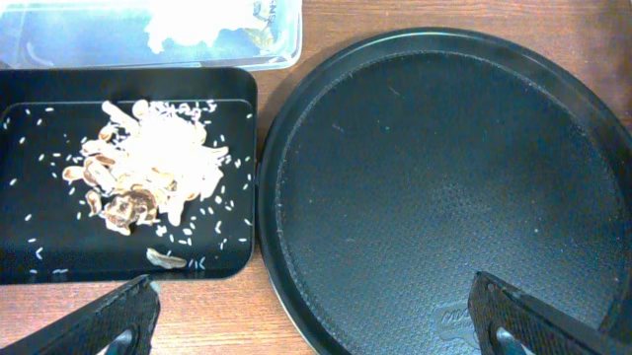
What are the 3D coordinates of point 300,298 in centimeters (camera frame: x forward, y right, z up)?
(26.9, -1.4, -10.1)

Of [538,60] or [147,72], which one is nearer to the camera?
[147,72]

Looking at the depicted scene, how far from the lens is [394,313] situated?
271 mm

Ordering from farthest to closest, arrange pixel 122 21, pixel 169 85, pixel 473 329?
pixel 122 21 > pixel 169 85 > pixel 473 329

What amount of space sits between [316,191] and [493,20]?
0.296 metres

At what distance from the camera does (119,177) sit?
29.0cm

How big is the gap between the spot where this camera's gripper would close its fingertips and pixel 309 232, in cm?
19.4

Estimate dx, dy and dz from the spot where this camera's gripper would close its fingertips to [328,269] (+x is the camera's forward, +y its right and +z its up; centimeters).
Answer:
(18.5, 1.1, -4.6)

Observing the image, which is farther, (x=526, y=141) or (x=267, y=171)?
(x=526, y=141)

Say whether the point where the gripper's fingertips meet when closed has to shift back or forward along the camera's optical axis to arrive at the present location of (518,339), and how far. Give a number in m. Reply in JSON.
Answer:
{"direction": "back", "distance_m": 0.021}

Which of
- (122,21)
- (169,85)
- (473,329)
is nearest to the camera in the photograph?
(473,329)

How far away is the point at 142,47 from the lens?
331mm

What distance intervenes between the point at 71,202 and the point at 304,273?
0.219 meters

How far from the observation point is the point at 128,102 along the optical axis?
319mm

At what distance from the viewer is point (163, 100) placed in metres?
0.322

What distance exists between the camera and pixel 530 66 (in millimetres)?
333

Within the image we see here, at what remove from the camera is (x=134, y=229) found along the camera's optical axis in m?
0.282

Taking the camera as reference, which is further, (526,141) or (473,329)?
(526,141)

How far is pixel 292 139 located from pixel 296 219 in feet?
0.257

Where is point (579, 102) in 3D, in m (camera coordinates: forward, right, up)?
(0.322, 0.266, 0.078)

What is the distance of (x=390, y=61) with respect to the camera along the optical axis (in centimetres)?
34.4

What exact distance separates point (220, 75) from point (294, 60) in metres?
0.084

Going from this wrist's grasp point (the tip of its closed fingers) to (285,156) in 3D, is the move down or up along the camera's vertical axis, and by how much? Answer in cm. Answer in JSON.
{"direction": "up", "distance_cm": 5.5}

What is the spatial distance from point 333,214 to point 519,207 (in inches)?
7.02

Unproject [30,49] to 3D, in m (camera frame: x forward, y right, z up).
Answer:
(0.329, -0.297, 0.133)

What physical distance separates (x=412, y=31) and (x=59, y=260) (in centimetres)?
39.7

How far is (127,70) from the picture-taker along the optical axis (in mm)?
286
